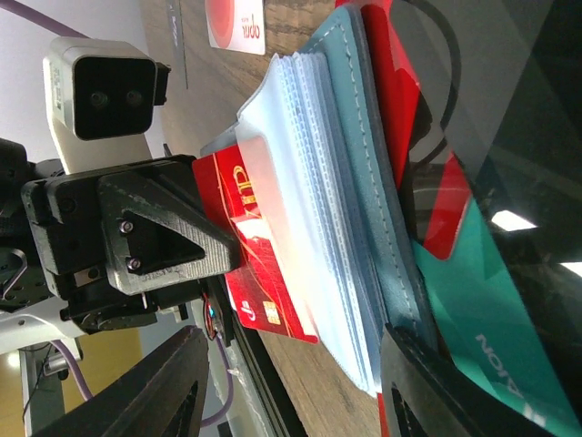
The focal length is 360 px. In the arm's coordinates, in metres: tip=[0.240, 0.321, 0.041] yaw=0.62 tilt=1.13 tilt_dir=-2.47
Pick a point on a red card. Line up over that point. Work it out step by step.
Red card: pixel (259, 273)
Where the gripper would land: (344, 328)
Gap right in the picture: about -0.058 m
Gap up in the picture: about -0.018 m, ignoring height (the point only appears above the landing spot because of the viewpoint)
Picture right, in the arm's axes = (cos(yaw), sin(yaw)) = (cos(0.62), sin(0.62)) = (0.814, 0.581)
Picture up, in the arm's axes = (-sin(yaw), cos(yaw)) = (-0.581, 0.814)
Move = gap right * picture right + gap up * picture up = -0.058 * (0.814, 0.581) + (-0.018) * (-0.581, 0.814) = (-0.037, -0.048) m
Goal = tip + move = (0.240, 0.321) + (-0.037, -0.048) = (0.203, 0.273) m
Length of the move = sqrt((-0.037)^2 + (-0.048)^2) = 0.061 m
Already lined up (within 0.02 m)? 0.061 >= 0.02, so no
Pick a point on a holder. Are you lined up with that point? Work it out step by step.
Holder: pixel (309, 200)
Where the gripper would land: (344, 328)
Gap right in the picture: about -0.018 m
Gap up in the picture: about 0.034 m
Picture right, in the arm's axes = (cos(yaw), sin(yaw)) = (cos(0.62), sin(0.62)) = (0.814, 0.581)
Picture up, in the arm's axes = (-sin(yaw), cos(yaw)) = (-0.581, 0.814)
Move = gap right * picture right + gap up * picture up = -0.018 * (0.814, 0.581) + 0.034 * (-0.581, 0.814) = (-0.034, 0.017) m
Goal = tip + move = (0.240, 0.321) + (-0.034, 0.017) = (0.206, 0.338) m
Length of the move = sqrt((-0.034)^2 + 0.017^2) = 0.038 m
Lined up (within 0.02 m)? 0.038 >= 0.02, so no
